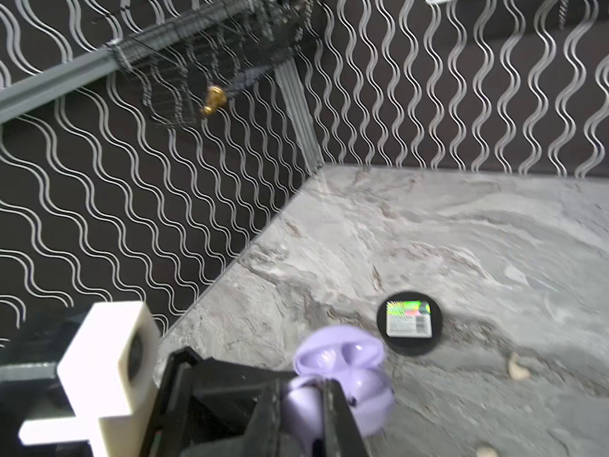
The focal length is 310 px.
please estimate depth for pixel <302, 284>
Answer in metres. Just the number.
0.542

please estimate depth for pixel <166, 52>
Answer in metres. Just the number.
0.540

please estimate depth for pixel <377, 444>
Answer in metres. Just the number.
0.337

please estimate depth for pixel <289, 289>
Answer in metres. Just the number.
0.545

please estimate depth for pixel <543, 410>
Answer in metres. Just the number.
0.313

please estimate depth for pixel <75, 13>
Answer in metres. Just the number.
0.435

